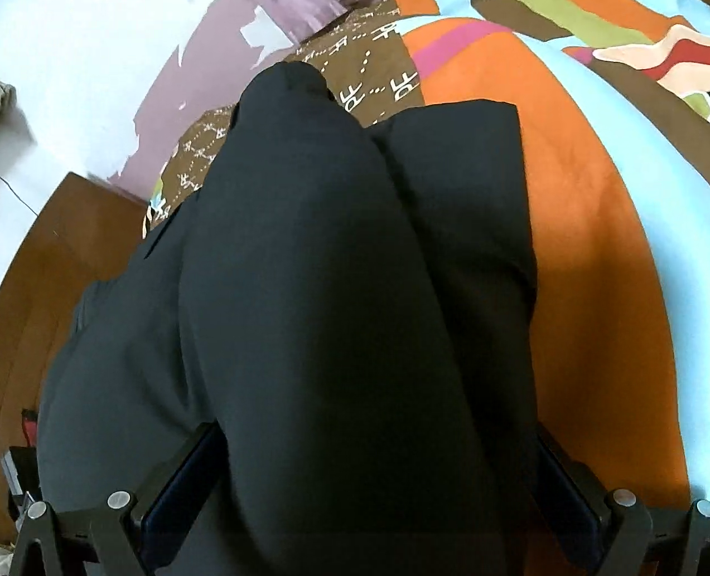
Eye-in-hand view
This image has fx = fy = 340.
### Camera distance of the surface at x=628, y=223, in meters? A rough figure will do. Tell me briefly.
The distance between the lens and the surface at x=628, y=223 is 0.08 m.

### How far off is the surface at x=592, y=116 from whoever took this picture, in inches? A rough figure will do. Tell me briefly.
The surface at x=592, y=116 is at a depth of 4 in.

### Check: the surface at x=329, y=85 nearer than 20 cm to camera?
no

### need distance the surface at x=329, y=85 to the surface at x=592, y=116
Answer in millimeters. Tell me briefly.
Measured point to point, the surface at x=329, y=85 and the surface at x=592, y=116 are 261 mm apart.

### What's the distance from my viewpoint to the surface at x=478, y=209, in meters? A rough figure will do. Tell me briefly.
The depth of the surface at x=478, y=209 is 0.11 m.

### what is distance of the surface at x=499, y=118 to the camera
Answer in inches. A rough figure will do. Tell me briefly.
The surface at x=499, y=118 sits 5 in from the camera.

